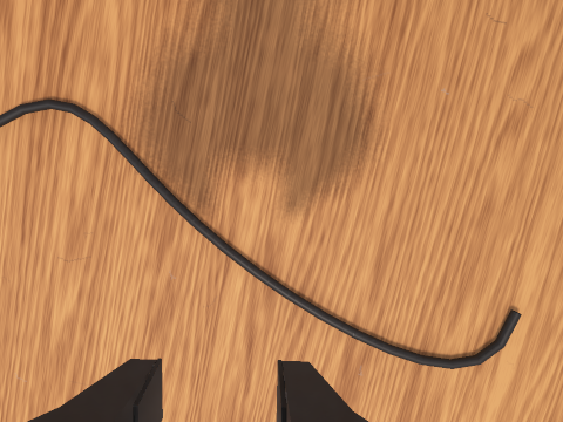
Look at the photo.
Q1. How much distance separates the camera from point (496, 272)? Use a full sentence.
A1. Point (496, 272) has a depth from the camera of 191 mm.

Q2. Find the real distance, not the image one, between point (553, 264) and point (165, 252). Use a full sentence.
A2. The Euclidean distance from point (553, 264) to point (165, 252) measures 184 mm.

Q3. So how far away from us is point (316, 321) in this picture? Use a full sentence.
A3. The range from the camera to point (316, 321) is 193 mm.

Q4. Estimate the camera's range to point (391, 24). Use a full sentence.
A4. From the viewpoint of this photo, point (391, 24) is 177 mm away.

